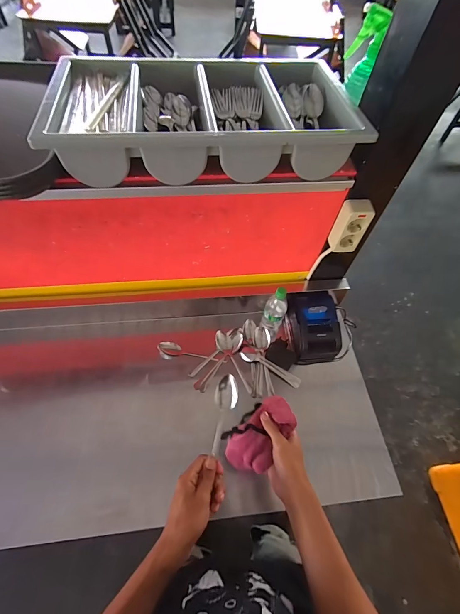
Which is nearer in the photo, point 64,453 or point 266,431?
point 266,431

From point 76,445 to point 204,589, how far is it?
0.428m

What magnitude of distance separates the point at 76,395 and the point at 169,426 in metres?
0.244

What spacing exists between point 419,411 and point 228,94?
172.8cm

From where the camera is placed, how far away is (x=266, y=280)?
85.4 cm

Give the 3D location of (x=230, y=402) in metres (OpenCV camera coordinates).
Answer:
(0.001, 0.158, 0.507)

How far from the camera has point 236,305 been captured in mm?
919

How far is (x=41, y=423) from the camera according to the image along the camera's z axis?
693mm

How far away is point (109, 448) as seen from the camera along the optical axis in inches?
26.95

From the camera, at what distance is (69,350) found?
3.011ft

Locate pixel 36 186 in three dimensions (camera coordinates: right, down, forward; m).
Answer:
(-0.297, -0.185, 0.468)

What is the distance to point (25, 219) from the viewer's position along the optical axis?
23.04 inches

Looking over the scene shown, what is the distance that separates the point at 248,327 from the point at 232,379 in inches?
12.97

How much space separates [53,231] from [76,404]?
15.91 inches

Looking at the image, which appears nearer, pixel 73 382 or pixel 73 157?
pixel 73 157

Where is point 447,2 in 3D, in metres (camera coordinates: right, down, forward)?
(0.263, -0.368, 0.369)

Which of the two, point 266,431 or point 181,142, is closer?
point 181,142

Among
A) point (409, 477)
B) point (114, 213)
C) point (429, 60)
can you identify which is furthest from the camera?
point (409, 477)

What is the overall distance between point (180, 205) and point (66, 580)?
1322 mm

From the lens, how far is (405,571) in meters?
1.250

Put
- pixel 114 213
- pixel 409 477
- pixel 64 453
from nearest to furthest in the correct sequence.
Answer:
pixel 114 213 → pixel 64 453 → pixel 409 477

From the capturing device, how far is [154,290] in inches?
31.30

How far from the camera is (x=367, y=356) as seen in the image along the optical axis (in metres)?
1.822
